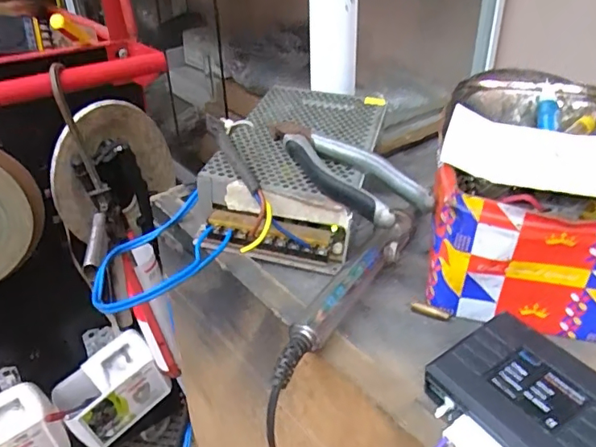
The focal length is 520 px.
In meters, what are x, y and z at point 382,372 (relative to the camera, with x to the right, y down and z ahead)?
(0.046, 0.081, 0.284)

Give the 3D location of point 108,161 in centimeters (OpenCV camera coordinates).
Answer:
(-23.3, -7.6, 64.1)

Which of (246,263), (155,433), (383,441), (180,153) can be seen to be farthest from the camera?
(180,153)

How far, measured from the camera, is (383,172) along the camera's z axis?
13.91 inches

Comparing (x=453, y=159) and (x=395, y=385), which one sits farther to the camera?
(x=453, y=159)

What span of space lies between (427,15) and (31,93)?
1.720 ft

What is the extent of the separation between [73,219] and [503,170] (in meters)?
0.512

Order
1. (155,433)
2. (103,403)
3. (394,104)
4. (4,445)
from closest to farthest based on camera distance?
(4,445), (103,403), (394,104), (155,433)

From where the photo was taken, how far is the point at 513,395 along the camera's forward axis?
0.786ft

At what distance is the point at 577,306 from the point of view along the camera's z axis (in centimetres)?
29.9

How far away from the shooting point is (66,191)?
60.4 cm

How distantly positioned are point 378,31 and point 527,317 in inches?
19.53

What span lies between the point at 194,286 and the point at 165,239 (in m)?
0.049

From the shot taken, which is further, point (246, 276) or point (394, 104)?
point (394, 104)

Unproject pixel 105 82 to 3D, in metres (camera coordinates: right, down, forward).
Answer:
(-0.205, -0.151, 0.557)

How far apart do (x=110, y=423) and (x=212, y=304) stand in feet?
1.501

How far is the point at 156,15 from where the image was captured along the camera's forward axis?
4.978 feet

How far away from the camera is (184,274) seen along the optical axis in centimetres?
33.1

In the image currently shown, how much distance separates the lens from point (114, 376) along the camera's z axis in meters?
0.740

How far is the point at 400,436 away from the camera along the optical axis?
25.7cm

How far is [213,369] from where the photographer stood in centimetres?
46.8

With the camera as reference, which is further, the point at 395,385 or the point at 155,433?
the point at 155,433
